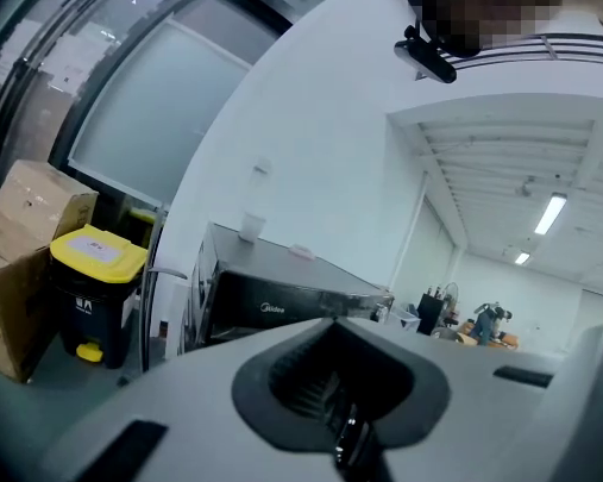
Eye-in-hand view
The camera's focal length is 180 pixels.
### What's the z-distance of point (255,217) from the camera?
The estimated depth of point (255,217) from the camera is 0.58m.

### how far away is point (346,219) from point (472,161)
The 3D distance between point (472,161) and point (346,219) comes to 1.89m.

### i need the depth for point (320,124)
The distance between the lens and point (320,124) is 1.12m.

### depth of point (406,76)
The distance between the lens and point (406,76) is 1.40m.

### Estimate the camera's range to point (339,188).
The depth at point (339,188) is 1.33m.

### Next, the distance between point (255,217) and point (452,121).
The distance from point (255,217) to point (452,121) is 2.11m.

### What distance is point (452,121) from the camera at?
The depth of point (452,121) is 1.22m.

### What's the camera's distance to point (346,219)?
As far as I can tell, point (346,219) is 1.45m from the camera.

